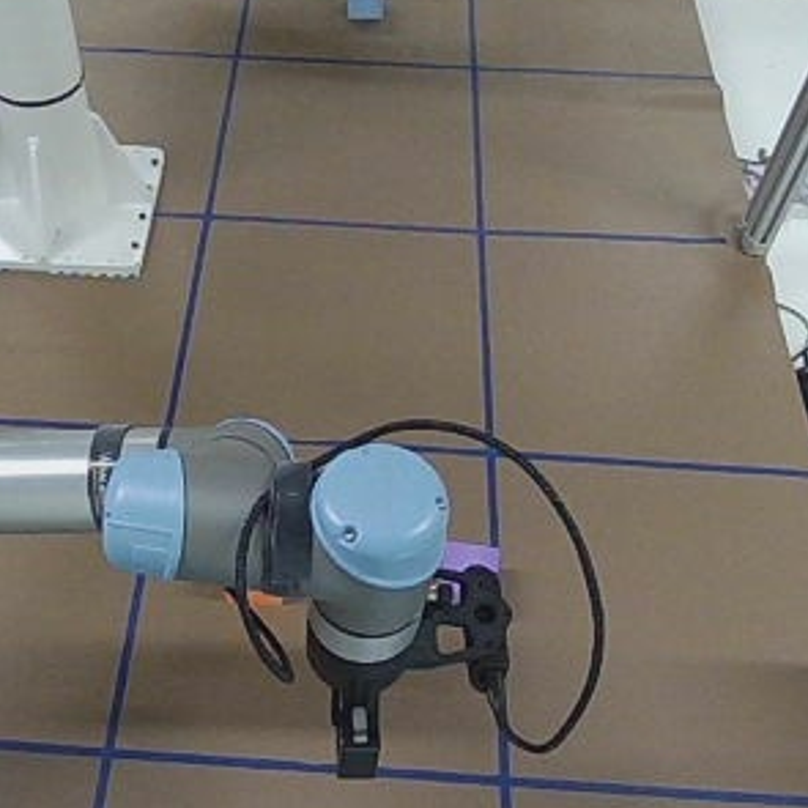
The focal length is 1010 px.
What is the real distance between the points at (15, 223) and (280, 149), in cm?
42.3
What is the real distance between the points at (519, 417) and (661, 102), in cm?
71.1
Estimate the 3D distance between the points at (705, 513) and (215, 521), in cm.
81.6
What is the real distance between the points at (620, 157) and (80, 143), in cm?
81.9
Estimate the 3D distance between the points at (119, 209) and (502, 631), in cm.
100.2
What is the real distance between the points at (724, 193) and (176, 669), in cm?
107.8
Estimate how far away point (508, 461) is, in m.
1.227
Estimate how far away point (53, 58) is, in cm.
123.3
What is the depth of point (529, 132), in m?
1.599
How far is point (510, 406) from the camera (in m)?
1.277
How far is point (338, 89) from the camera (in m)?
1.663
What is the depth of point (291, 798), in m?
0.995
